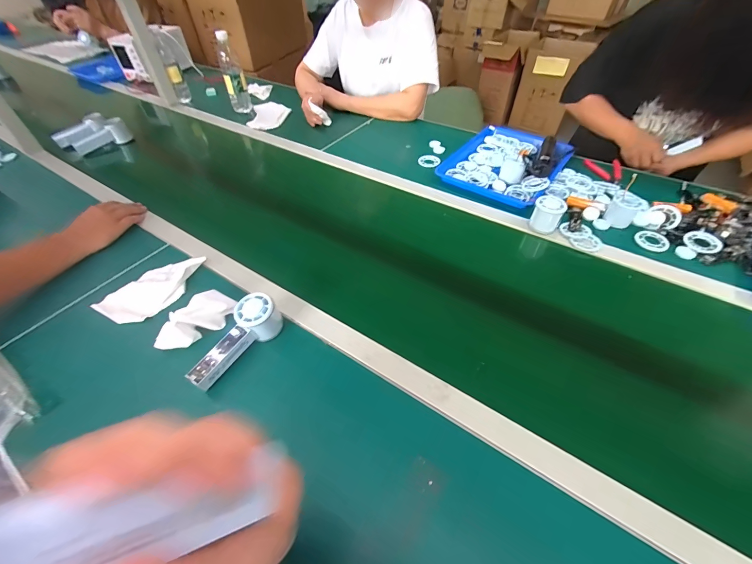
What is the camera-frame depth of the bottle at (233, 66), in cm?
111.4
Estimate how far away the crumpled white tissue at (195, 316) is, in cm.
53.1
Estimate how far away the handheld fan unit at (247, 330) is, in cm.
48.2
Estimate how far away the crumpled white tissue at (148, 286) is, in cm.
60.1
